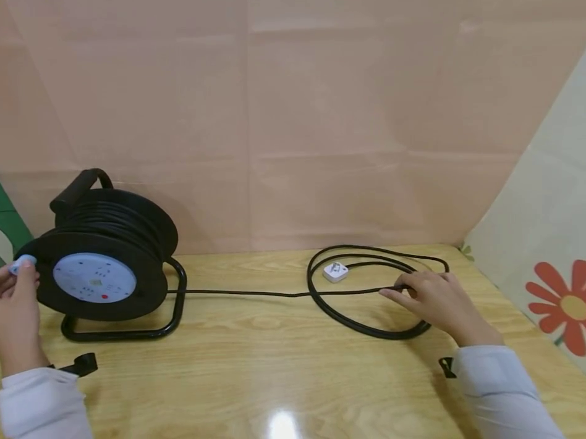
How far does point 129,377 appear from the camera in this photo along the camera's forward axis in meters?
0.442

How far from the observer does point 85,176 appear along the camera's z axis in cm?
40.0

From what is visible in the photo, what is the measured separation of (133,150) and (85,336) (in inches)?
15.63

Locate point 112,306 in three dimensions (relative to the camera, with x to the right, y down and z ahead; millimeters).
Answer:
(-313, 170, 463)

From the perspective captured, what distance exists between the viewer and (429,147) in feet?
2.039

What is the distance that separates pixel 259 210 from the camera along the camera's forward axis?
0.656m

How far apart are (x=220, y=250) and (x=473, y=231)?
0.595 m

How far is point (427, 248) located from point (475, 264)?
0.326ft

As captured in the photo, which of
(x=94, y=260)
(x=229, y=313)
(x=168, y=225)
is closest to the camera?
(x=94, y=260)

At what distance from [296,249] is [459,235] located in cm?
39.7

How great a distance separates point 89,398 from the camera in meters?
0.409

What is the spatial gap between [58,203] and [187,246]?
36.8 cm

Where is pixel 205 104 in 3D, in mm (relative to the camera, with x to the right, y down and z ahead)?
(-147, -215, 477)

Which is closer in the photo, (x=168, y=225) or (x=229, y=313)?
(x=168, y=225)

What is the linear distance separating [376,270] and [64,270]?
63.8 centimetres

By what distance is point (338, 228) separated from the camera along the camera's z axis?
0.733 meters

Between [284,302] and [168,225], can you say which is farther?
[284,302]

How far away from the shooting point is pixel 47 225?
1.832 feet

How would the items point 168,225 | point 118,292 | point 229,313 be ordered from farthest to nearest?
point 229,313 > point 168,225 > point 118,292

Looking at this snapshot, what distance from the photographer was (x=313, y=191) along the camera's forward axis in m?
0.643

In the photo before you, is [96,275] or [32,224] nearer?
[96,275]

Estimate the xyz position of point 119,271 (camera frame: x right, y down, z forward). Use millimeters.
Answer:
(-267, 89, 414)

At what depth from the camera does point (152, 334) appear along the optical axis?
514 millimetres
